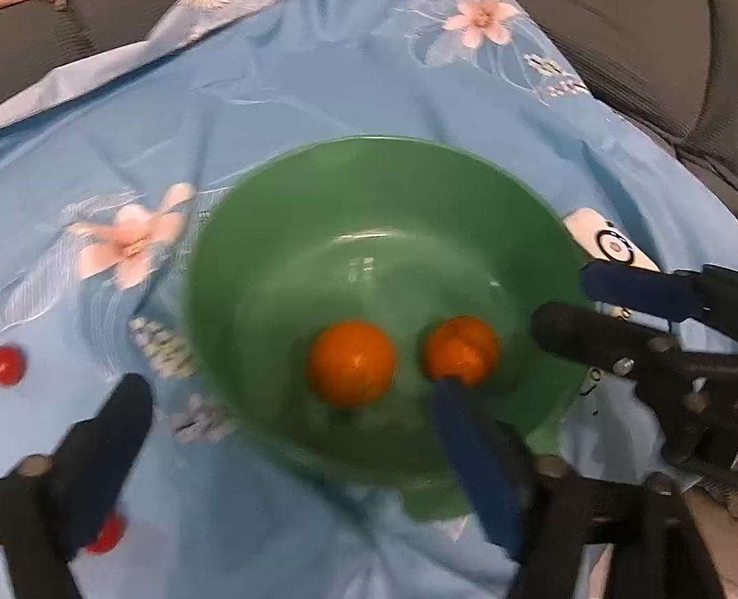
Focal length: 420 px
how much behind point (614,350) is point (48,349) -> Approximately 4.5 inches.
Give me the depth of point (600,217). -> Approximately 13.0 inches.
Depth check: is point (26,97) in front of point (546,299) from the camera's point of view? (yes/no) -> No.
